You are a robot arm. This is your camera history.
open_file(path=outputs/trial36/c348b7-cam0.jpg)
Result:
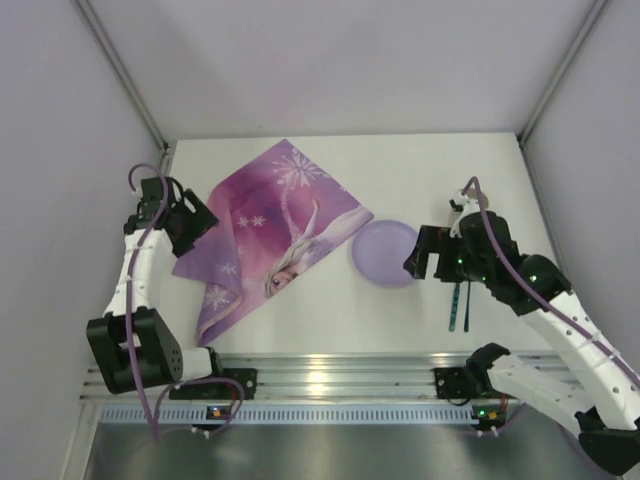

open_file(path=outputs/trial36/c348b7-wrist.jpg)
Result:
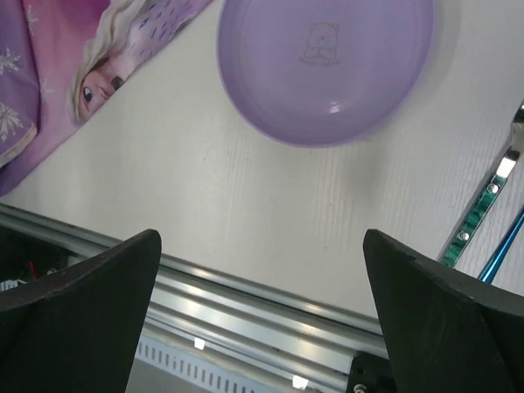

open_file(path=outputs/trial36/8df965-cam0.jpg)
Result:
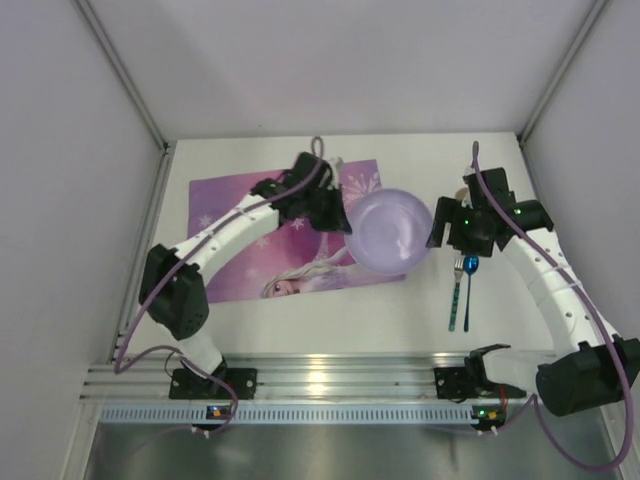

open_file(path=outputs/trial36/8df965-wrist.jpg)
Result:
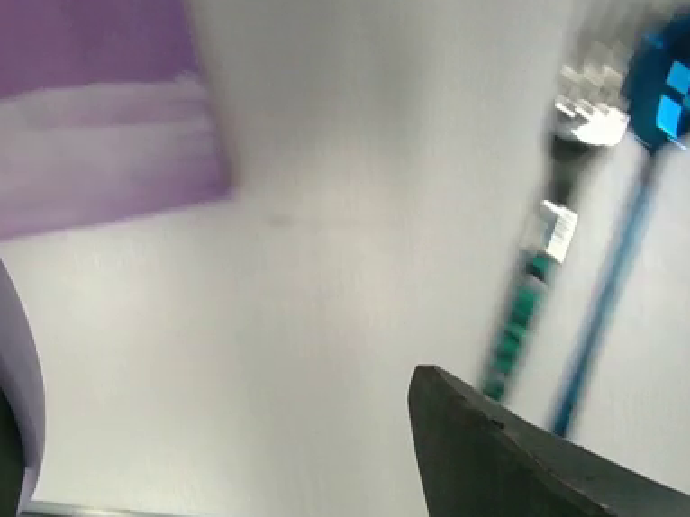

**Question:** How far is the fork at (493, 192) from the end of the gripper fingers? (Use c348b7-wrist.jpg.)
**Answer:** 238 millimetres away.

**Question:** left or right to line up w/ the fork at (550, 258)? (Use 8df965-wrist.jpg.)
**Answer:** The answer is right.

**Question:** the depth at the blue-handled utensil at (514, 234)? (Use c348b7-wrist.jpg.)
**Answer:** Approximately 287 millimetres.

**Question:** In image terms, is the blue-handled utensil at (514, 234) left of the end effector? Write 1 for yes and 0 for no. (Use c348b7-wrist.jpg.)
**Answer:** 0

